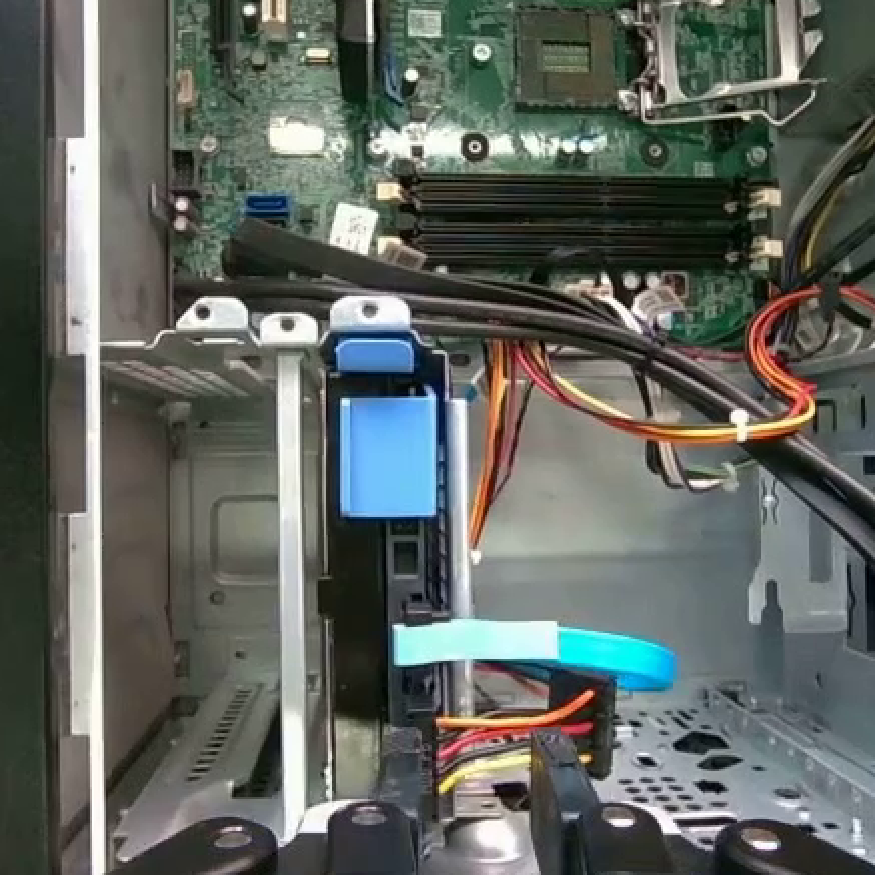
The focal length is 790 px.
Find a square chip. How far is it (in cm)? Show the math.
Location: (563, 47)
Edges: (517, 59), (613, 59)
Span in pixels = 613 − 517 = 96 px
Physical span ≈ 4.0 cm
Depth = focal length × physical span ÷ span in pixels = 790 × 4.0 ÷ 96 = 32.9 cm
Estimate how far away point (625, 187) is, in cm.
31.9
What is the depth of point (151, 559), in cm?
28.6
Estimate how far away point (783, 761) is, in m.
0.263
